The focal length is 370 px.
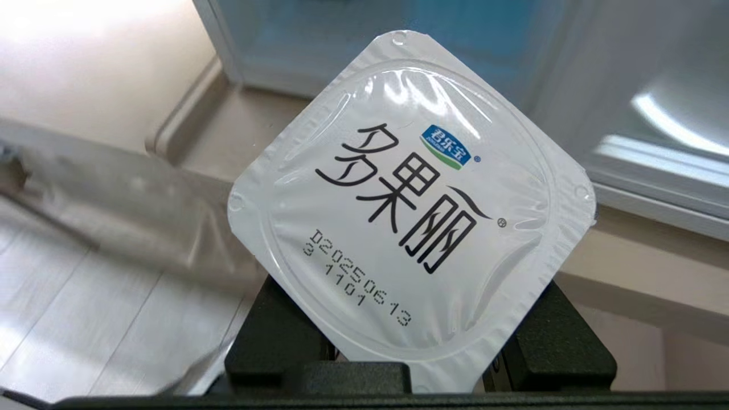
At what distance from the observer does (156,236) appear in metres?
0.938

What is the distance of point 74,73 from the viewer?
51.8 centimetres

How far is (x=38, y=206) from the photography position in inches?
40.95

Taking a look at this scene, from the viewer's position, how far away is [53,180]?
998 millimetres

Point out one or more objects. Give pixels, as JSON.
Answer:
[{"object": "cup", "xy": [410, 205]}]

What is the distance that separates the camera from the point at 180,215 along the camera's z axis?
2.835 ft

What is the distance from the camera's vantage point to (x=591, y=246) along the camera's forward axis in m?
0.356

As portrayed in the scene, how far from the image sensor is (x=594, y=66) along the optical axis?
0.844 feet

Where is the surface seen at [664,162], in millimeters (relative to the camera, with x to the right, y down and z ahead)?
(254, -38, 314)

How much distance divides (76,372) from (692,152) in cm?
161.8

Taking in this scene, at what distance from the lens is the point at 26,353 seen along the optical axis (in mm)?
1240

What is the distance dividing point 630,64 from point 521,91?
0.133 meters

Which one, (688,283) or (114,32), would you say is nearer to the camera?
(688,283)

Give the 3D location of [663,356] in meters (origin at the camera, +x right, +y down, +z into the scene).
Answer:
(0.611, 0.304, 0.759)

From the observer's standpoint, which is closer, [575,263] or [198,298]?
[575,263]

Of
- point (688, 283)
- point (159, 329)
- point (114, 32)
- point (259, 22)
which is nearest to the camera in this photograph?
point (688, 283)

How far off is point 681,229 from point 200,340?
4.147ft

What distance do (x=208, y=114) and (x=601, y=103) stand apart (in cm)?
41.3
